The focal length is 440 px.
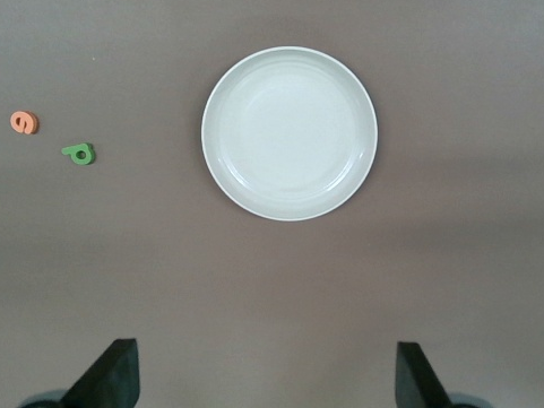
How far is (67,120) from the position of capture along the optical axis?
1.707 ft

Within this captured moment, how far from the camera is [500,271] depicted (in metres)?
0.558

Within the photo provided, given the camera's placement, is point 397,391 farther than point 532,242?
No

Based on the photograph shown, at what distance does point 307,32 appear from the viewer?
48.0 cm

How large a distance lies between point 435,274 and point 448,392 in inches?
7.61

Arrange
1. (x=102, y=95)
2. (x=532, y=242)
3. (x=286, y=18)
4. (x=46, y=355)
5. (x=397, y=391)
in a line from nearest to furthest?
(x=397, y=391)
(x=286, y=18)
(x=102, y=95)
(x=532, y=242)
(x=46, y=355)

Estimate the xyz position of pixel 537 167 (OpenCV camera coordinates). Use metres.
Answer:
(0.327, -0.044, 0.515)

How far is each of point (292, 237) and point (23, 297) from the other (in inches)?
14.26

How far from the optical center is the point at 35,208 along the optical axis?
55.5 cm

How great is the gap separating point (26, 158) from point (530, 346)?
2.309 feet

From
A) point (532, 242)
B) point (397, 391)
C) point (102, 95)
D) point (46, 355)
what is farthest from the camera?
point (46, 355)

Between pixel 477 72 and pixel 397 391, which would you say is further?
pixel 477 72

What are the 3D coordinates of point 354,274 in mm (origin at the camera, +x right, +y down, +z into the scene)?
(108, 91, 566)

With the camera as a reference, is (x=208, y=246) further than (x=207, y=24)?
Yes

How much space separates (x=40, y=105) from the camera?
51.6cm

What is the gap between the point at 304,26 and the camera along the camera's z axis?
0.478m

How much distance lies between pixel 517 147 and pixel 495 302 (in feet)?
0.692

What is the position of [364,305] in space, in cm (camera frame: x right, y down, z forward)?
(12.4, 13.6, 58.0)

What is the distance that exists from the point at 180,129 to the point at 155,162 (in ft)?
0.167

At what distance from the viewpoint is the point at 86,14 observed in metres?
0.483

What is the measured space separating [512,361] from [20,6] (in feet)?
2.499

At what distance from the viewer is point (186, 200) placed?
0.545 m

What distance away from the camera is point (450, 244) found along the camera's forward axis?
549mm
